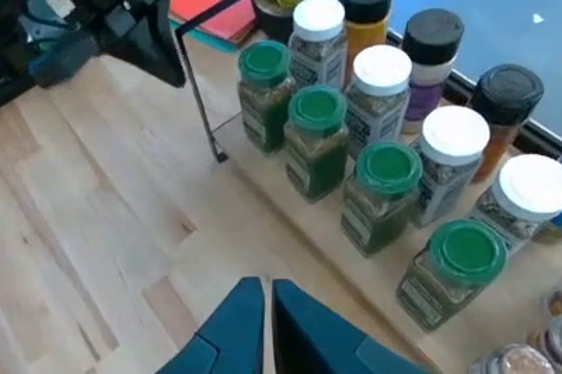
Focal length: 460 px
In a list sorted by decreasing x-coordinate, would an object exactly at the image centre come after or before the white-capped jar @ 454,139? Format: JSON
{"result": "after"}
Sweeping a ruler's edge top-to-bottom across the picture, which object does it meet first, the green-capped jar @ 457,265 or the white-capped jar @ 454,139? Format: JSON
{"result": "the white-capped jar"}
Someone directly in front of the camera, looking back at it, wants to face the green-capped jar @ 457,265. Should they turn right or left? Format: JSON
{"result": "left"}
